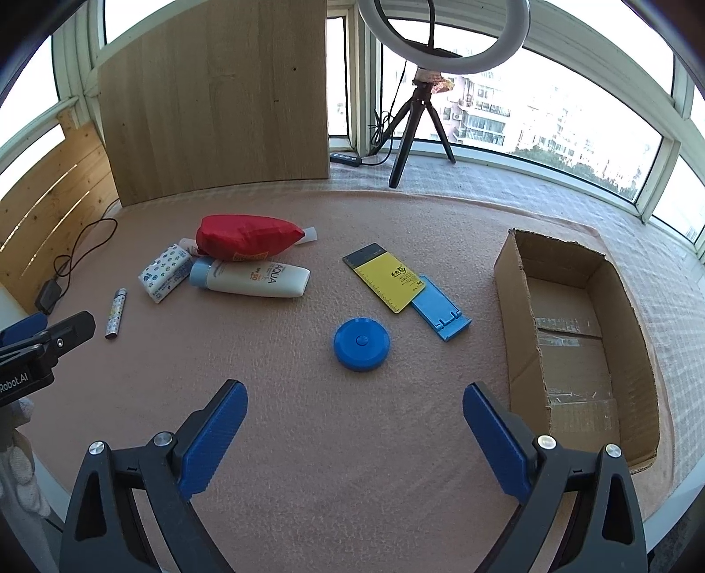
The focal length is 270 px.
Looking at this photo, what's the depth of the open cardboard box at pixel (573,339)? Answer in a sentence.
The depth at the open cardboard box at pixel (573,339) is 0.238 m.
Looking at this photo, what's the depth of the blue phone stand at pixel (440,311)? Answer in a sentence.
The depth at the blue phone stand at pixel (440,311) is 0.267 m.
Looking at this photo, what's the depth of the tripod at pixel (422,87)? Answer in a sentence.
The depth at the tripod at pixel (422,87) is 0.334 m.
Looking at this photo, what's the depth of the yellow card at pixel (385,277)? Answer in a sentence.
The depth at the yellow card at pixel (385,277) is 0.295 m.
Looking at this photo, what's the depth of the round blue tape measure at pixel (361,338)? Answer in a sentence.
The depth at the round blue tape measure at pixel (361,338) is 0.241 m.
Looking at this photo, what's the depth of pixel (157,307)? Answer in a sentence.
The depth at pixel (157,307) is 0.283 m.
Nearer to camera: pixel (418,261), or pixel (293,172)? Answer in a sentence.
Pixel (418,261) and pixel (293,172) differ in depth, and the closer of them is pixel (418,261).
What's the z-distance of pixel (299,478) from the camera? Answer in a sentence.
The distance between the lens and pixel (299,478) is 0.181 m.
